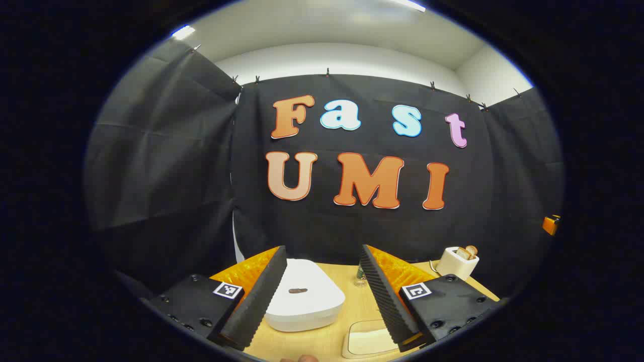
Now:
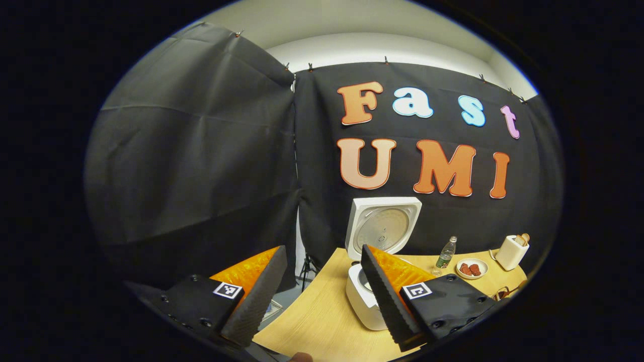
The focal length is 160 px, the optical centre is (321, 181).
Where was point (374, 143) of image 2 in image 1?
[297, 156]
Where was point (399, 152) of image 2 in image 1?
[320, 164]
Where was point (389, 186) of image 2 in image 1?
[310, 198]
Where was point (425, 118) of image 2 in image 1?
[351, 130]
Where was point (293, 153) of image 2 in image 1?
[228, 164]
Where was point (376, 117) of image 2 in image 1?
[302, 131]
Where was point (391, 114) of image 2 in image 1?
[317, 128]
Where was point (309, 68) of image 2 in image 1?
[255, 80]
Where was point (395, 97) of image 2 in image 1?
[325, 110]
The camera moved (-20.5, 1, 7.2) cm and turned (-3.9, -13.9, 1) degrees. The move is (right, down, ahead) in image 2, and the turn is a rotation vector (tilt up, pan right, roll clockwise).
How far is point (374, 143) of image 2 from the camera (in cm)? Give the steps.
In image 1: (297, 156)
Lens distortion: too large to triangulate
Depth ≈ 79.1 cm
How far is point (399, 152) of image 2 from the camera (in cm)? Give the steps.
In image 1: (320, 164)
Lens distortion: too large to triangulate
Depth ≈ 74.5 cm
